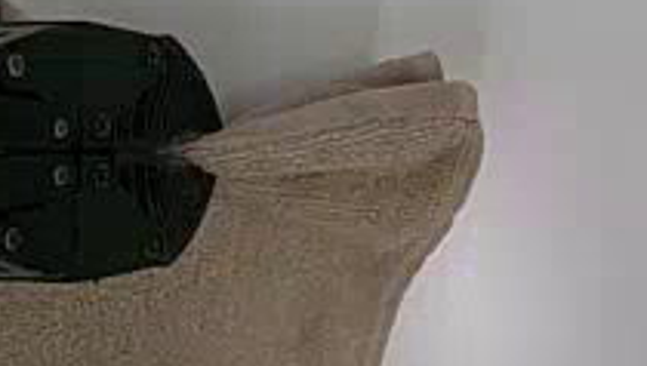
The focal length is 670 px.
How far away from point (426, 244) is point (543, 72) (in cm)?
8.9

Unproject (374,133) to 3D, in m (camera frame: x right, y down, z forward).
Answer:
(0.017, -0.016, 0.220)

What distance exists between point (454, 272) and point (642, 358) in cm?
17.4

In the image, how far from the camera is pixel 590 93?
0.933ft

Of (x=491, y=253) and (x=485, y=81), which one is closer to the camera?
(x=485, y=81)

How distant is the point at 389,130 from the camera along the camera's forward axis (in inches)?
8.72

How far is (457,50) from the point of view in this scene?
0.828 ft

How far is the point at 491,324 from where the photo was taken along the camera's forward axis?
32.5cm

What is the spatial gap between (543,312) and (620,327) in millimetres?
67

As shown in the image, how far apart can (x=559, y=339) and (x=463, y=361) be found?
0.062 meters

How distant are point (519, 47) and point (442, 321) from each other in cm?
13.2

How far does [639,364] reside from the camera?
0.389 meters

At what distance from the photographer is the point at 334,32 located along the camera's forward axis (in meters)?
0.233

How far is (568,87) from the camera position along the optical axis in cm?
27.9

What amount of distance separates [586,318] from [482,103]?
0.159 metres

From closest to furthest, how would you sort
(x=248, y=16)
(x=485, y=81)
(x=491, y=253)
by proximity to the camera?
(x=248, y=16) → (x=485, y=81) → (x=491, y=253)

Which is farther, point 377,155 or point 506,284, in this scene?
point 506,284

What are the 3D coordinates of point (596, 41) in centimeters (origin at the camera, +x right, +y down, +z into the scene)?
(11.8, -6.2, 27.4)

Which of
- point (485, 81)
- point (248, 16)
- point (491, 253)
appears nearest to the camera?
point (248, 16)

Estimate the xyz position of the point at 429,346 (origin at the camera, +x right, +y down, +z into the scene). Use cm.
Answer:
(5.1, 7.7, 31.6)

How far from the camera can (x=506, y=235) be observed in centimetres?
30.2

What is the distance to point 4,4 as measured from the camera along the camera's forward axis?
19.0cm
